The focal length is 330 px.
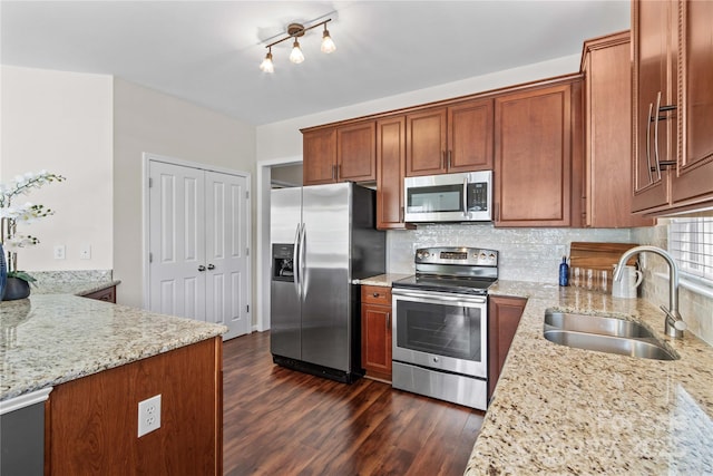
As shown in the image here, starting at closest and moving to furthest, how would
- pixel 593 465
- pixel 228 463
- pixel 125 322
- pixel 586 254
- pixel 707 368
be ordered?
pixel 593 465, pixel 707 368, pixel 125 322, pixel 228 463, pixel 586 254

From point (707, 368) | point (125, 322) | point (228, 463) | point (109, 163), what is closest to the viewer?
point (707, 368)

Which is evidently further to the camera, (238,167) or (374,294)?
(238,167)

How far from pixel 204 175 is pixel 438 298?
2.88 m

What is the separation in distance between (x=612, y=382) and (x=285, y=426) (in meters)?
1.98

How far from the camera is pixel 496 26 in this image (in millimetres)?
2254

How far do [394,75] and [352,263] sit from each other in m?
1.71

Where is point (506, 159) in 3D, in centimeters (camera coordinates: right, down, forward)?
(115, -60, 257)

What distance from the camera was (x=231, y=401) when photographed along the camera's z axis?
256 centimetres

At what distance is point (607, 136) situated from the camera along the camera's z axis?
1.88 metres

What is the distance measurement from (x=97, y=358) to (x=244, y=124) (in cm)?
379

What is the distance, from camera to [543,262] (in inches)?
108

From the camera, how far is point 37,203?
109 inches

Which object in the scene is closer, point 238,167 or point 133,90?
point 133,90

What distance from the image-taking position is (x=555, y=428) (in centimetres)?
68

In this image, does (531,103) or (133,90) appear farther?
(133,90)

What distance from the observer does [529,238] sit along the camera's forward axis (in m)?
2.80

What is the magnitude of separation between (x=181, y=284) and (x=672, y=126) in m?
3.86

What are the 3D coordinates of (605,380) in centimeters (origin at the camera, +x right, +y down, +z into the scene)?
(68, 39, 92)

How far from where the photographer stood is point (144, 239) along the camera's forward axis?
322 centimetres

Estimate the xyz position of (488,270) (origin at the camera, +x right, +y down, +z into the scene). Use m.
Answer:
(1.16, 0.28, 2.92)

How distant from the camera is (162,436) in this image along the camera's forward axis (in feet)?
3.76

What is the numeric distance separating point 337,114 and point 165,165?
6.20ft
